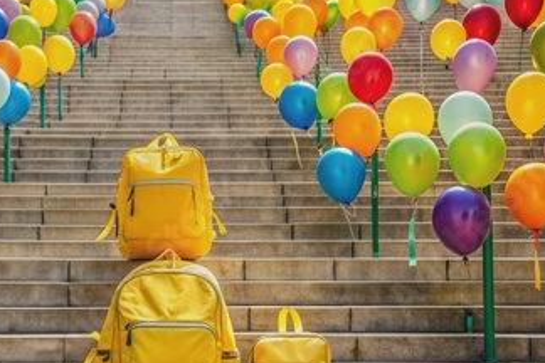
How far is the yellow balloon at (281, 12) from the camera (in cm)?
1058.6
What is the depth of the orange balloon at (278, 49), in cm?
973.4
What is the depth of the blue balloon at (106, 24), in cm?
1275.0
